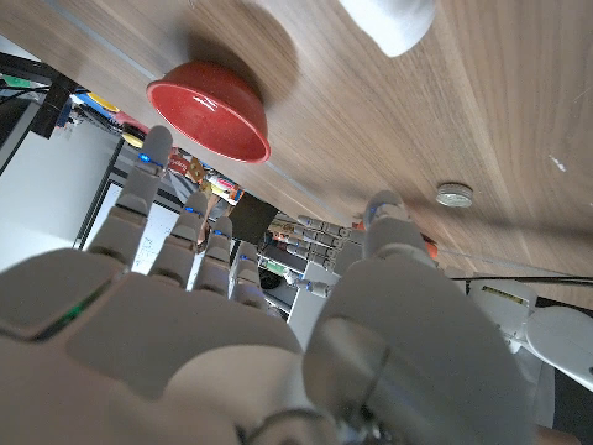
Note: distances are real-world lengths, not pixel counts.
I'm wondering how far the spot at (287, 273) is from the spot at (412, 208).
191.2 centimetres
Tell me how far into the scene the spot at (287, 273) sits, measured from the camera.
233.8 centimetres
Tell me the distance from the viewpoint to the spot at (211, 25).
25.3 centimetres
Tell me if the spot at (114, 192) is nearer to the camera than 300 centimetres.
yep
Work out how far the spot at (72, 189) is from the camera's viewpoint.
181.0 centimetres
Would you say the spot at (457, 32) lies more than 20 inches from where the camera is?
nope
